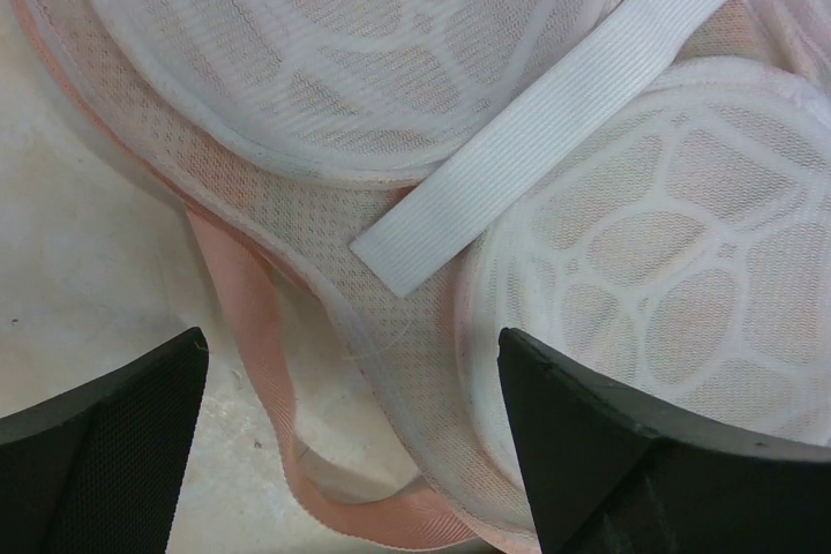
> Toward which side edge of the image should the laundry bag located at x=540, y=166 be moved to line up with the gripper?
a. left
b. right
a. left
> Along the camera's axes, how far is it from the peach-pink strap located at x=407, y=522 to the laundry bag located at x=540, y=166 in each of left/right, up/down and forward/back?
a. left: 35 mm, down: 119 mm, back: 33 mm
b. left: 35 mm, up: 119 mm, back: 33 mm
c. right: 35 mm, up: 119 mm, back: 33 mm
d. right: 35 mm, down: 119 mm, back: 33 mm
c. right: 35 mm, up: 119 mm, back: 33 mm
